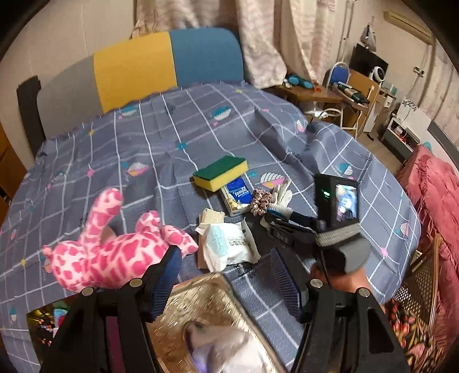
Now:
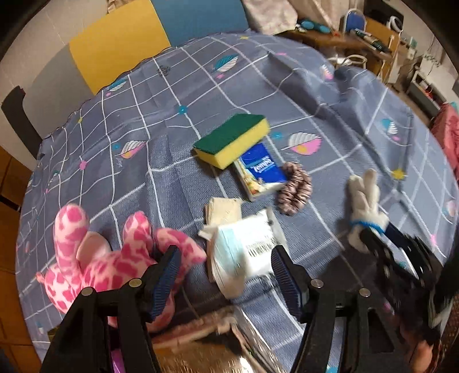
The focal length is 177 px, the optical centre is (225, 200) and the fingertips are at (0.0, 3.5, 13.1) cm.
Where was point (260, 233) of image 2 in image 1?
[237, 234]
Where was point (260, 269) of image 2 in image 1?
[236, 255]
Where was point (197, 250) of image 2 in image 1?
[192, 241]
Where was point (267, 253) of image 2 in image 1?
[242, 246]
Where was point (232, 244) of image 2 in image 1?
[219, 235]
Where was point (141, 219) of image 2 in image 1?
[155, 215]
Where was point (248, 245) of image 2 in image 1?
[229, 238]
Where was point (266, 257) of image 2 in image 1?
[240, 248]
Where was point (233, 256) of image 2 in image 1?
[219, 243]
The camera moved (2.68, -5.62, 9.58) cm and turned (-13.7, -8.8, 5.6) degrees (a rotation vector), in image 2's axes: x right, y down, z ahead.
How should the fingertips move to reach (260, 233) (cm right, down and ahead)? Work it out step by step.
Same point in image 1: (237, 234)
Lens distortion: small
With the camera's turn undone = (237, 234) rotated by (13.7, 8.8, -5.6) degrees = (266, 189)
Shift in y = 189 - 233 = -44 px
Pixels from centre = 189 - 200 = -11 px
Depth = (focal length · move down - pixels from centre · move ahead) / shift = (177 · (-5.62) - (-11) · 9.58) / (-44) = (-994.74 - (-105.38)) / (-44) = -889.36 / (-44) = 20.2 cm
Right of the camera = (x - centre x) · depth / focal length = (260 - 225) · 20.2 / 177 = 4.0 cm
Down from the camera = (y - centre y) · depth / focal length = (233 - 200) · 20.2 / 177 = 3.8 cm
From the fingertips = (right, down, depth) - fingertips = (4.0, 3.8, 20.2) - (0.0, 3.5, 13.1) = (4.0, 0.3, 7.1) cm
Would the fingertips close on that exact spot? no
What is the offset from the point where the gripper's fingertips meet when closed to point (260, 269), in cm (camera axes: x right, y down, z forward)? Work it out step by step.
Same point in image 1: (236, 255)
Lens distortion: small
With the camera's turn undone = (236, 255) rotated by (13.7, 8.8, -5.6) degrees = (266, 209)
Shift in y = 209 - 269 = -60 px
Pixels from centre = 209 - 200 = 9 px
Depth = (focal length · move down - pixels from centre · move ahead) / shift = (177 · (-5.62) - 9 · 9.58) / (-60) = (-994.74 - 86.22) / (-60) = -1080.96 / (-60) = 18.0 cm
Right of the camera ≈ 3.8 cm
Down from the camera ≈ 7.6 cm
From the fingertips = (right, down, depth) - fingertips = (3.8, 7.6, 18.0) - (0.0, 3.5, 13.1) = (3.8, 4.1, 4.9) cm
Would the fingertips close on that exact spot? no
